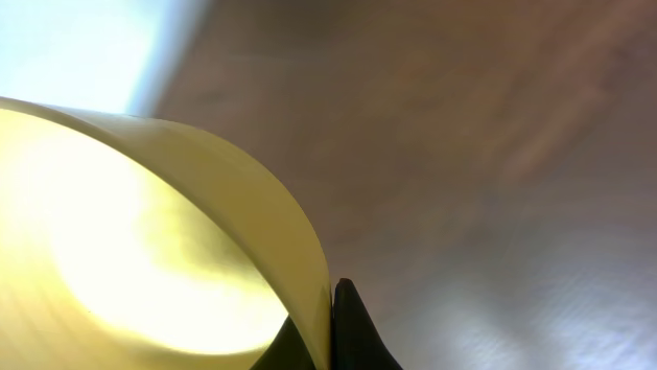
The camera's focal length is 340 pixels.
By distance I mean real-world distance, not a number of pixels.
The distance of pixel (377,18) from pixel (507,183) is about 17.9cm.
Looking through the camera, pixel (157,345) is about 13.6cm away.
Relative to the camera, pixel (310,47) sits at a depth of 32.3cm.
